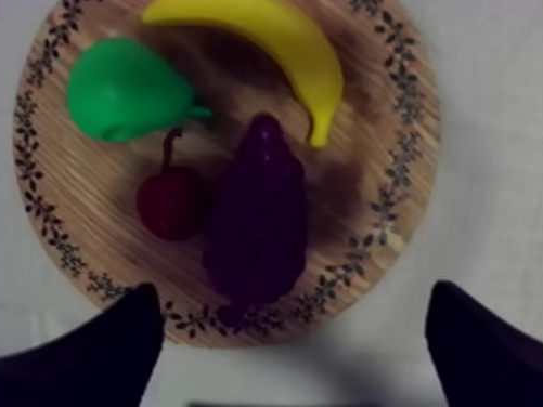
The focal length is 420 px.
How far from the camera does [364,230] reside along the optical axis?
257 millimetres

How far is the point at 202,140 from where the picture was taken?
0.274 m

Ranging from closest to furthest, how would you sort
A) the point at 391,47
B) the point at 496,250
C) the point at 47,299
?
the point at 391,47, the point at 496,250, the point at 47,299

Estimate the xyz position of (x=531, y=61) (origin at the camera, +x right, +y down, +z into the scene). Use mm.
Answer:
(177, -100, 237)

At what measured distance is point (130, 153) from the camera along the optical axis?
28.0 cm

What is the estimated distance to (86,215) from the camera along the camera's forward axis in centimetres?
29.1

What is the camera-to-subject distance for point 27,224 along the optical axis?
0.300 meters

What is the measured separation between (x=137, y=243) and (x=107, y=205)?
3.5cm

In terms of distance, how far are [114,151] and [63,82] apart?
2.64 inches

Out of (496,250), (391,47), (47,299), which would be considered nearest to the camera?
(391,47)

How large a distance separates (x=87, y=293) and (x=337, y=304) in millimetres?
188

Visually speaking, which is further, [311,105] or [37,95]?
[37,95]

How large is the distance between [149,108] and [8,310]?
0.784ft

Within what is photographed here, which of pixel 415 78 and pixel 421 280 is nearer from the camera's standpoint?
pixel 415 78

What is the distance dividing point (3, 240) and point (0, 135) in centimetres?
8.7

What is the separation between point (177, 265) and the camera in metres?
0.291

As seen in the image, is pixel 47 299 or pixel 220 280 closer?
pixel 220 280

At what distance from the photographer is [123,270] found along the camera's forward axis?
0.970 ft

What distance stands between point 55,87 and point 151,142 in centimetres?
9.0

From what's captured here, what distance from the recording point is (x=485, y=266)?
26.9 centimetres

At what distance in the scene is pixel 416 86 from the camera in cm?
23.8

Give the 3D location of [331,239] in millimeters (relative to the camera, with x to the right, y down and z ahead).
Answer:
(38, 23, 264)

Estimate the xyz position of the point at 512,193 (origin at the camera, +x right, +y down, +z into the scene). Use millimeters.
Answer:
(165, -7, 257)
